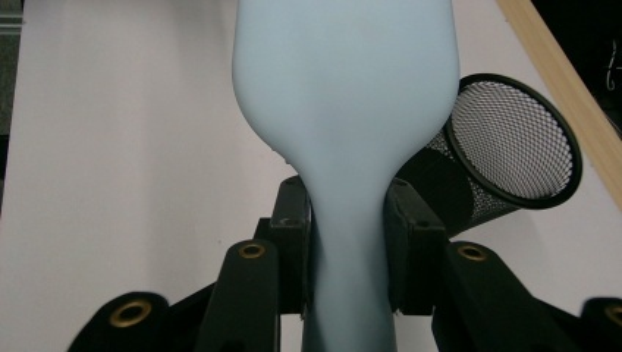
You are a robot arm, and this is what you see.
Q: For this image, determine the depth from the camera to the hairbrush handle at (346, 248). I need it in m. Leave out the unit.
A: 0.076
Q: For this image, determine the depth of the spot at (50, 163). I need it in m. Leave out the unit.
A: 0.224
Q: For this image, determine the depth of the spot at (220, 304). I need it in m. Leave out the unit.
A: 0.053
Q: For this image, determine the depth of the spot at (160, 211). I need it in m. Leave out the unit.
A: 0.226
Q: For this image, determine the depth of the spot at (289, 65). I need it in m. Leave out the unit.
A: 0.074
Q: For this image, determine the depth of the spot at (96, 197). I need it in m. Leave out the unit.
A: 0.221
